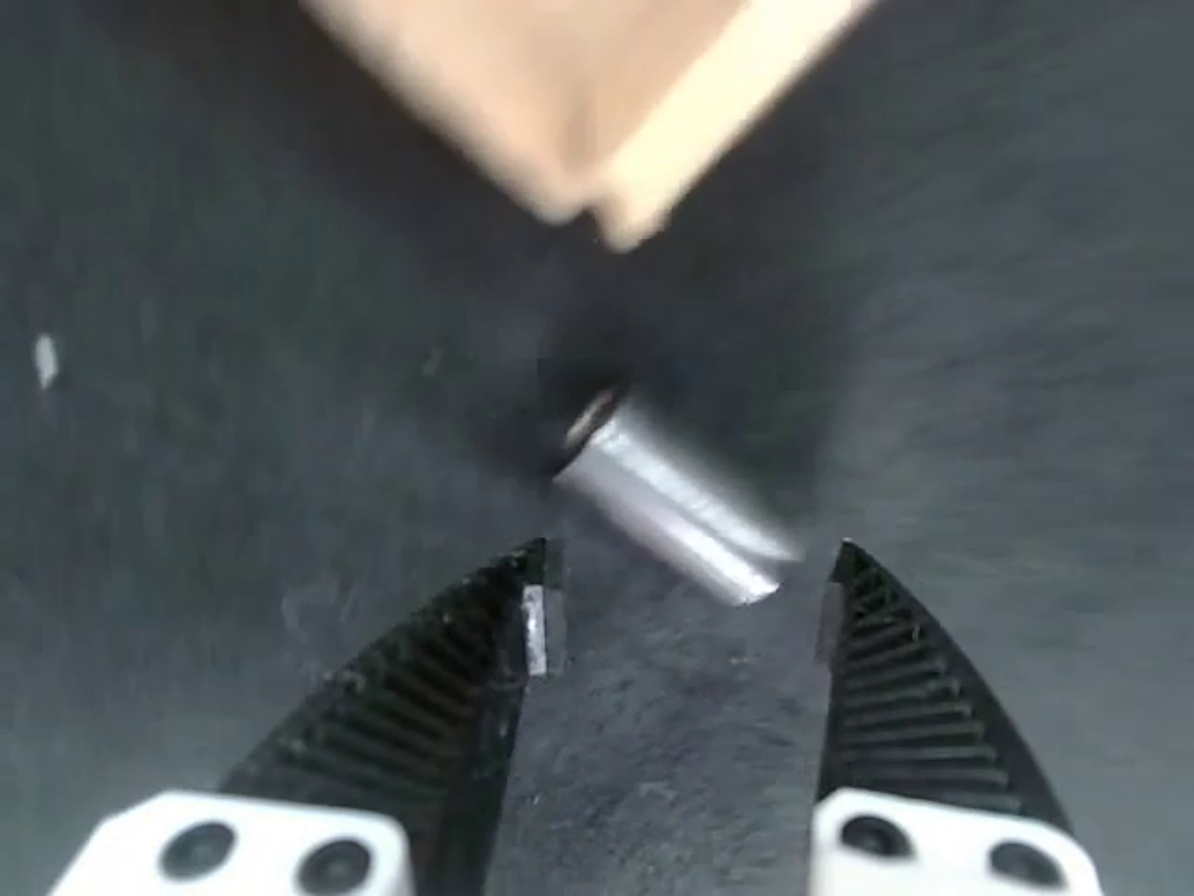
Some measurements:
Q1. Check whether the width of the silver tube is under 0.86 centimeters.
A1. no

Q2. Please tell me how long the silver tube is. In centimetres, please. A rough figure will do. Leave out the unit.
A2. 4

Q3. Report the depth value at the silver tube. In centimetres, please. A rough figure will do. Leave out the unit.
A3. 13

